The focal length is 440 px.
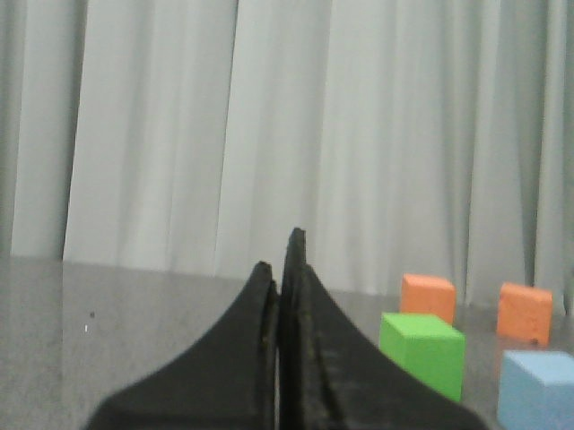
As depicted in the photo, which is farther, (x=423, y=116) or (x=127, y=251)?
(x=127, y=251)

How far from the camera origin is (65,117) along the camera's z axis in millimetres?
822

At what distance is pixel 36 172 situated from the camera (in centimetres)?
82.7

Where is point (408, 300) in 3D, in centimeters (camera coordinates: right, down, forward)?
(16.7, 14.6, 61.0)

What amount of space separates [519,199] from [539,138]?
0.108 metres

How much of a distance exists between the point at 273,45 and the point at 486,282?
1.795ft

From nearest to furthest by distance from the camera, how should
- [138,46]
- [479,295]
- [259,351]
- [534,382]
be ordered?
[259,351] < [534,382] < [479,295] < [138,46]

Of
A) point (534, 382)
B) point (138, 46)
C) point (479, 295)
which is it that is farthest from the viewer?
point (138, 46)

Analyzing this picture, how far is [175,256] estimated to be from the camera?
805 millimetres

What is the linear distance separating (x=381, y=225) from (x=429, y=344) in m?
0.377

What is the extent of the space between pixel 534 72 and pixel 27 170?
91.4 centimetres

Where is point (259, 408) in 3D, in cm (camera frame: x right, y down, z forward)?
(-0.4, 2.8, 5.8)

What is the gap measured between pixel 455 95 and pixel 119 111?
0.596m

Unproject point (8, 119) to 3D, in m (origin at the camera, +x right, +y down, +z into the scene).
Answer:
(-0.523, -0.142, 0.831)

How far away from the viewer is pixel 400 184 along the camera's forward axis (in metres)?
0.765

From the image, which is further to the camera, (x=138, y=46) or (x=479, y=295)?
(x=138, y=46)

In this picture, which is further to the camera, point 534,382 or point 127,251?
point 127,251

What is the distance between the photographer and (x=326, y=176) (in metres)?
0.777

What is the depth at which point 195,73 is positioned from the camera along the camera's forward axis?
30.90 inches

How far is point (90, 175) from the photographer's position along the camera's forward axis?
2.690 feet

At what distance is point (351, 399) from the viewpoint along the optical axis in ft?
0.197

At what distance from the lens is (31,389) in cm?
37.1

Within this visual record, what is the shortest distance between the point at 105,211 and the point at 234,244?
25.0 centimetres
